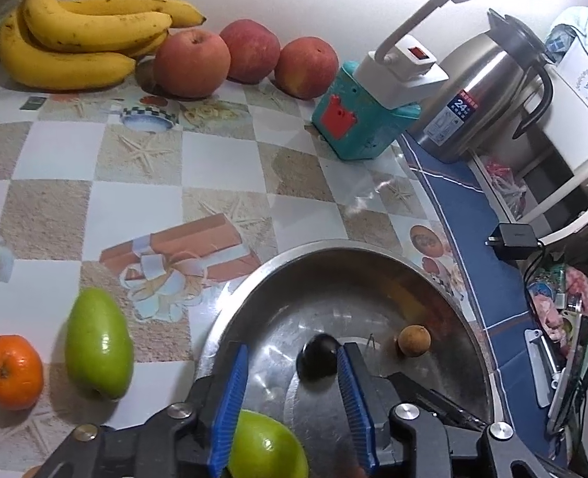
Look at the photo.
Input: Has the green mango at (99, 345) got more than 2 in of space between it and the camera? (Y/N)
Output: Y
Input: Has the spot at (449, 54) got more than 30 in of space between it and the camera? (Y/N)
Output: N
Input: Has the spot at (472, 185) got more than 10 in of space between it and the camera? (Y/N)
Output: Y
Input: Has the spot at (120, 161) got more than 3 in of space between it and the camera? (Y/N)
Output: Y
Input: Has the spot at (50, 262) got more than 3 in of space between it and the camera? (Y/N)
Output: Y
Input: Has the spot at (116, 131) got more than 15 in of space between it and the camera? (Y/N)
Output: N
